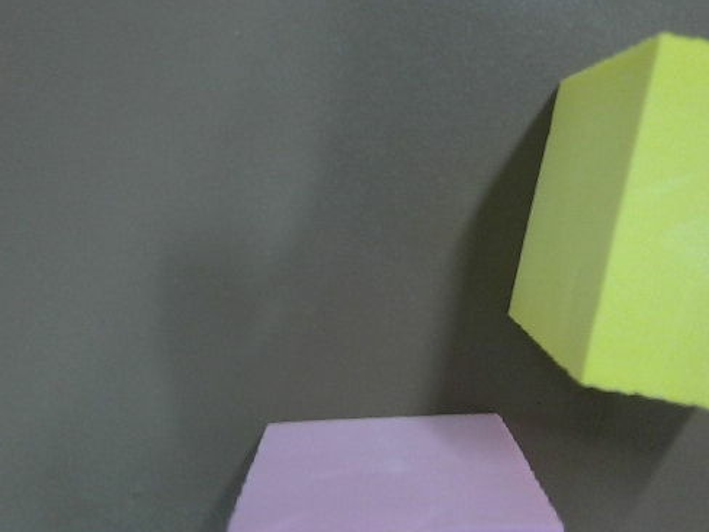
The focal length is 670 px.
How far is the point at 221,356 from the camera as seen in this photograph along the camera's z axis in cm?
18.3

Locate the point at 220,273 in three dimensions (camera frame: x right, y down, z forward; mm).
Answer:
(-36, 2, 180)

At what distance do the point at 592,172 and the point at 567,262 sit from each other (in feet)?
0.06

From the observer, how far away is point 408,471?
0.15 metres

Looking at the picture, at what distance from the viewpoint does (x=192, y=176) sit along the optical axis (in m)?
0.18

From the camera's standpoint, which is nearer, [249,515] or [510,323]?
[249,515]

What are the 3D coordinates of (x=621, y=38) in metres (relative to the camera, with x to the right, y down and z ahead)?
(0.068, -0.058, 0.170)

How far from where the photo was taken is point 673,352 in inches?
4.69

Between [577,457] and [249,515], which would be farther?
[577,457]

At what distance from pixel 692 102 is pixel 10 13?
0.535 feet

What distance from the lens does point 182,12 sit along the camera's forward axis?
0.560 feet

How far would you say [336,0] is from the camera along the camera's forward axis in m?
0.17

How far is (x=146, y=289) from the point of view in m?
0.18

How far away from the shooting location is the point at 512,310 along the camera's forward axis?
0.18 meters

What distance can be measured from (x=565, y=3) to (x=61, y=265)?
14.9 centimetres

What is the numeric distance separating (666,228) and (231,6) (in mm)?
118

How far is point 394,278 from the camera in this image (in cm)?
17.9

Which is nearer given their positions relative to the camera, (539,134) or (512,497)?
(512,497)

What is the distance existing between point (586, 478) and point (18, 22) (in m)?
0.20

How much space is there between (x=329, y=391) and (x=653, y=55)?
0.12 metres

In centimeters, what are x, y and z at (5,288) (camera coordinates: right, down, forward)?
(-9.5, 0.6, 18.1)
